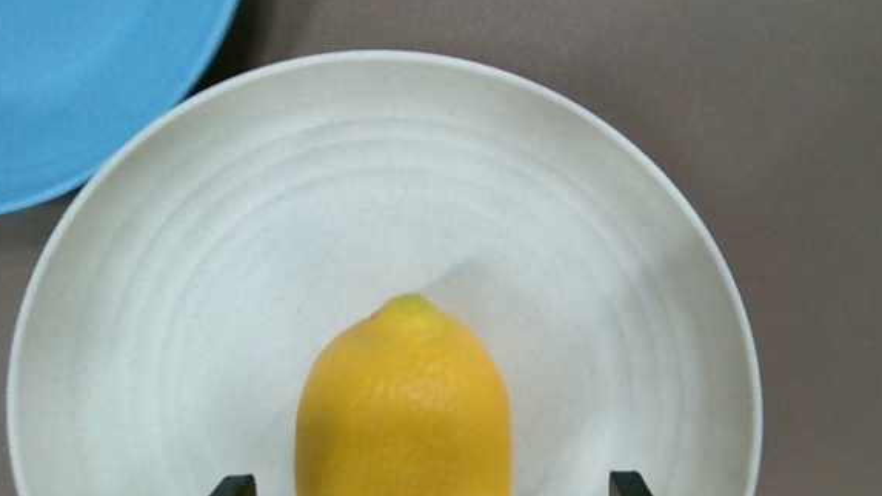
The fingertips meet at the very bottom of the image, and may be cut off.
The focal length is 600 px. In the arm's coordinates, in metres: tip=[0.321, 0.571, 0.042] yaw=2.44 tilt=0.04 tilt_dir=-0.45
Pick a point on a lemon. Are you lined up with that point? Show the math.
Lemon: pixel (405, 456)
Where the gripper would land: (434, 482)
Offset right in the picture ~ -0.006 m
Offset up in the picture ~ 0.012 m
Picture right, in the arm's axes = (cos(yaw), sin(yaw)) = (cos(2.44), sin(2.44)) = (-0.764, 0.645)
Picture up, in the arm's axes = (-sin(yaw), cos(yaw)) = (-0.645, -0.764)
Move = offset right * picture right + offset up * picture up = -0.006 * (-0.764, 0.645) + 0.012 * (-0.645, -0.764) = (-0.003, -0.013) m
Target = tip + move = (0.321, 0.571) + (-0.003, -0.013) = (0.318, 0.558) m
Distance to move = sqrt((-0.003)**2 + (-0.013)**2) = 0.013 m
Lined up (within 0.02 m)? 0.013 < 0.02, so yes
